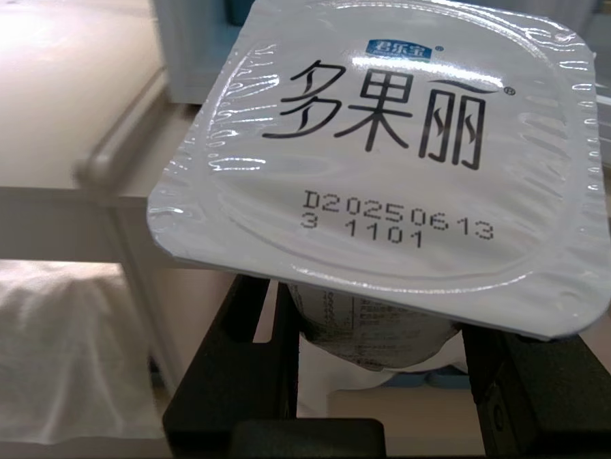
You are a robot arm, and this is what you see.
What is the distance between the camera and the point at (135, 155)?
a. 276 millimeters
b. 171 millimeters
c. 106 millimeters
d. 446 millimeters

d

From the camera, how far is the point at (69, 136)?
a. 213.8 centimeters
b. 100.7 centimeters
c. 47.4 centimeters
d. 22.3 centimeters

c

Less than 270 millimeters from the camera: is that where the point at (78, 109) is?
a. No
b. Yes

a

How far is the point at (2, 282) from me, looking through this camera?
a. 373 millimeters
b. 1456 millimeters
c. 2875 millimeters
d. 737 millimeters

d

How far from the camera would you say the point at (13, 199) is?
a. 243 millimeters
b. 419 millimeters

b

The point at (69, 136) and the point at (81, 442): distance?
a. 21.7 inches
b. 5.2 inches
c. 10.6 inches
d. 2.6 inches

a

